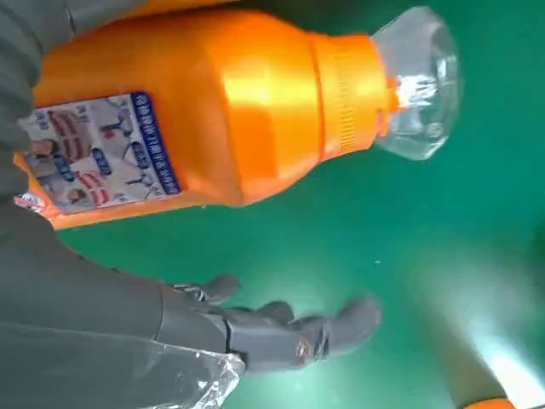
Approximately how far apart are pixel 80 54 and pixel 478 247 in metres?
0.278

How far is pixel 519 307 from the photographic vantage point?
326mm

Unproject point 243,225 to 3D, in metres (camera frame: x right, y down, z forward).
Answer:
(-0.019, 0.014, 0.246)

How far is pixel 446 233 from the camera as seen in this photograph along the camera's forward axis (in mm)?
261

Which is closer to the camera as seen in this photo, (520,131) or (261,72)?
(261,72)

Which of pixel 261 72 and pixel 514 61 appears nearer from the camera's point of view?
pixel 261 72

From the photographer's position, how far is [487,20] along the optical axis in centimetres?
17.4

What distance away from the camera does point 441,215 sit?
0.250 m

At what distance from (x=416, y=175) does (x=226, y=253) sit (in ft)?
0.449

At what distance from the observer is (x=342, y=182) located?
22.7 centimetres

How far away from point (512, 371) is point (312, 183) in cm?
37.1

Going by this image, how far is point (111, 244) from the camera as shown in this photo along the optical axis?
0.249 meters

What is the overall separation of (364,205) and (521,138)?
10.1cm

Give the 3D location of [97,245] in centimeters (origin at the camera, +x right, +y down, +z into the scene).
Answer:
(-11.8, 2.8, 24.9)

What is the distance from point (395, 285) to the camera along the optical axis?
29.5 cm

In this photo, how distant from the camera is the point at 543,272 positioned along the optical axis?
0.296m

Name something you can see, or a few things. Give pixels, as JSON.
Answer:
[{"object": "bottle", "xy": [200, 119]}]

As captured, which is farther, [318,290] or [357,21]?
[318,290]
